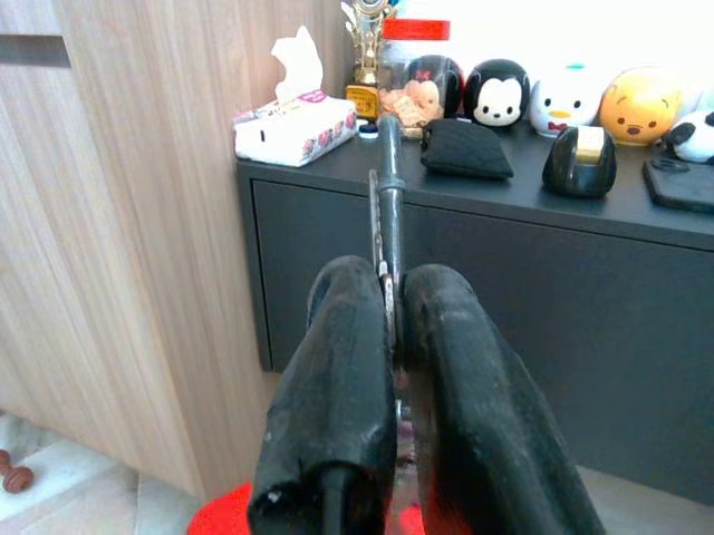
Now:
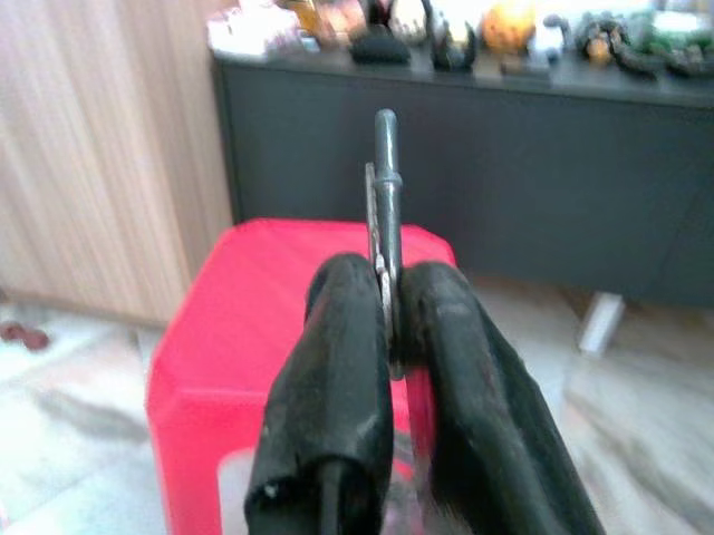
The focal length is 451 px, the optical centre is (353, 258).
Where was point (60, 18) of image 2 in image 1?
[27, 136]
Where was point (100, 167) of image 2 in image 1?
[84, 309]
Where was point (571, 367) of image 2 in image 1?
out of view
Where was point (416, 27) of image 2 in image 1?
[511, 116]
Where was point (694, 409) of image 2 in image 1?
out of view
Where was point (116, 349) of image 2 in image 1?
[109, 499]
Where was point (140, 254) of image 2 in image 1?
[133, 408]
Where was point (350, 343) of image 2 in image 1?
on the gripper
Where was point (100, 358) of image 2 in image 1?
[87, 512]
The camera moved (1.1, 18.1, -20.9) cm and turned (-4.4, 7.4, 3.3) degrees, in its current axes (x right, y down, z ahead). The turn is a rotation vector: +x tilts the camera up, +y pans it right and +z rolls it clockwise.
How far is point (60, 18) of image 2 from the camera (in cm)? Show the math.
In image 1: (27, 136)
Lens distortion: small
Without the rotation = (27, 136) rotated by (4.4, -7.4, -3.3) degrees = (-90, 105)
Disparity in x = -90 − 60 = -150 px
Pixels from centre = -90 − 353 = -443 px
Depth = (focal length × move right − pixels from centre × move ahead) / disparity = (451 × 1.1 − (-443) × (-20.9)) / (-150) = (496.1 − 9258.7) / (-150) = -8762.6 / (-150) = 58.4 cm
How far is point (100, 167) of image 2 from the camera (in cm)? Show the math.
In image 1: (84, 309)
Lens distortion: small
Without the rotation = (84, 309) rotated by (4.4, -7.4, -3.3) degrees = (3, 296)
Disparity in y = 296 − 167 = 129 px
Pixels from centre = 296 − 258 = 38 px
Depth = (focal length × move down − pixels from centre × move ahead) / disparity = (451 × 18.1 − 38 × (-20.9)) / 129 = (8163.1 − (-794.2)) / 129 = 8957.3 / 129 = 69.4 cm
